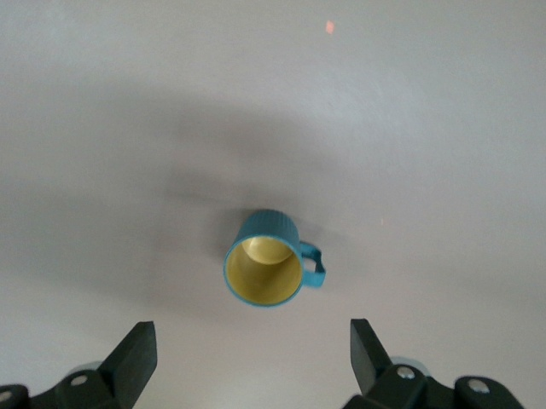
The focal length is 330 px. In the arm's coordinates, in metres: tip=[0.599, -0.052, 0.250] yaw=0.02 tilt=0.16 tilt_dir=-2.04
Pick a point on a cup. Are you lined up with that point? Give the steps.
Cup: pixel (266, 273)
Spot straight below the gripper: (279, 201)
Offset right in the picture ≈ -0.016 m
Offset up in the picture ≈ -0.085 m
Picture right, in the arm's axes = (cos(yaw), sin(yaw)) = (cos(0.02), sin(0.02)) = (1.000, 0.020)
Picture up, in the arm's axes = (-sin(yaw), cos(yaw)) = (-0.020, 1.000)
Move = offset right × picture right + offset up × picture up = -0.016 × (1.000, 0.020) + (-0.085) × (-0.020, 1.000) = (-0.014, -0.085) m
New position = tip + move = (0.599, -0.052) + (-0.014, -0.085) = (0.585, -0.137) m
Distance to move = √((-0.014)² + (-0.085)²) = 0.086 m
Lined up (within 0.02 m)? 0.086 ≥ 0.02, so no
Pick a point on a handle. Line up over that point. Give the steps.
Handle: pixel (313, 279)
Spot straight below the gripper: (279, 201)
Offset right in the picture ≈ 0.040 m
Offset up in the picture ≈ -0.064 m
Picture right, in the arm's axes = (cos(yaw), sin(yaw)) = (cos(0.02), sin(0.02)) = (1.000, 0.020)
Picture up, in the arm's axes = (-sin(yaw), cos(yaw)) = (-0.020, 1.000)
Move = offset right × picture right + offset up × picture up = 0.040 × (1.000, 0.020) + (-0.064) × (-0.020, 1.000) = (0.041, -0.063) m
New position = tip + move = (0.599, -0.052) + (0.041, -0.063) = (0.640, -0.115) m
Distance to move = √(0.041² + (-0.063)²) = 0.075 m
Lined up before the move (within 0.02 m)? 0.075 ≥ 0.02, so no
